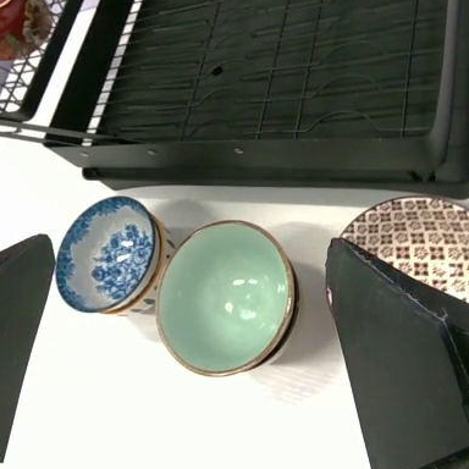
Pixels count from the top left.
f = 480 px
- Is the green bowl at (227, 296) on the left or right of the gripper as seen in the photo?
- That's right.
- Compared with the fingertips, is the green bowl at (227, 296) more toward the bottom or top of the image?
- The green bowl at (227, 296) is nearer the bottom of the image than the fingertips.
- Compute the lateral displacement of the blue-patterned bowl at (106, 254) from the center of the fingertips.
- From here, 101 millimetres to the left.
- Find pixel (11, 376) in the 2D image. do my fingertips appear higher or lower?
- In the 2D image, the fingertips appear higher than pixel (11, 376).
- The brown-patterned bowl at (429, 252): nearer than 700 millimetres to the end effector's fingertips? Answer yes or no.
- yes
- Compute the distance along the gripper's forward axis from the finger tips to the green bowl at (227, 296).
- Approx. 114 millimetres.
